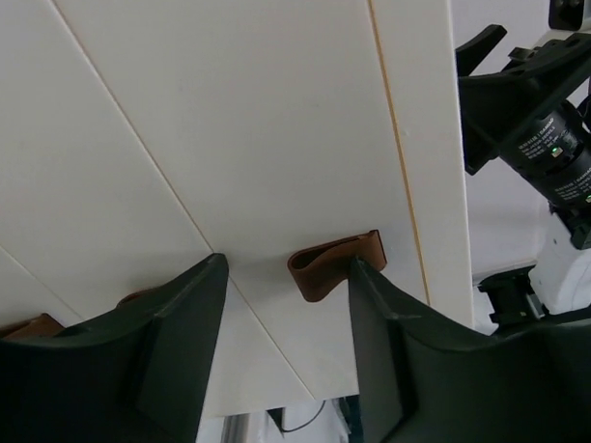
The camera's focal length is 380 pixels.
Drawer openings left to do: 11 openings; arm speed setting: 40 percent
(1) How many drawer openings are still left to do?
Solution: There are 11 drawer openings left to do.
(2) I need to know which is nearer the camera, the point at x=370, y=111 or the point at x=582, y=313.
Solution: Between the point at x=582, y=313 and the point at x=370, y=111, the nearer to the camera turns out to be the point at x=370, y=111.
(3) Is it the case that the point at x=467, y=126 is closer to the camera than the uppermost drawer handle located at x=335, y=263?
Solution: nope
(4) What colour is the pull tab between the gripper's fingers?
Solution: Dark brown
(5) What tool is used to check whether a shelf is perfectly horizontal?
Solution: A spirit level
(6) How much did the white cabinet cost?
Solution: I can't tell the cabinet's price from a photo.
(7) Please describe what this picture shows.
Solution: Two black gripper fingers are in front of a white drawer unit with brown pull tabs, and black robotic equipment is visible at the upper right.
